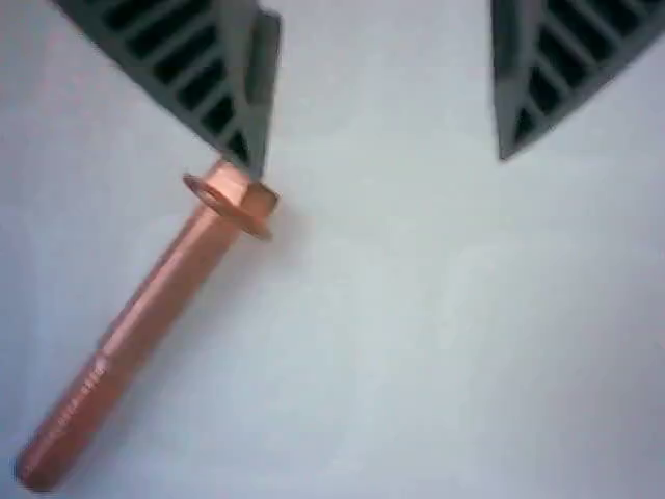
In this image, the depth of the white sheet at (436, 343) is roughly two hundred twenty-three millimetres.
Along the camera's viewing axis, point (658, 59) is two hundred thirteen millimetres out.
From the lens, point (55, 299) is about two hundred twenty-four millimetres away.
The distance between the lens and point (480, 153) is two hundred eighteen millimetres.
Measured point to point, point (82, 267) and the white sheet at (436, 343) are one hundred seventy-two millimetres apart.
The distance between the lens and point (246, 408) is two hundred twenty-seven millimetres.
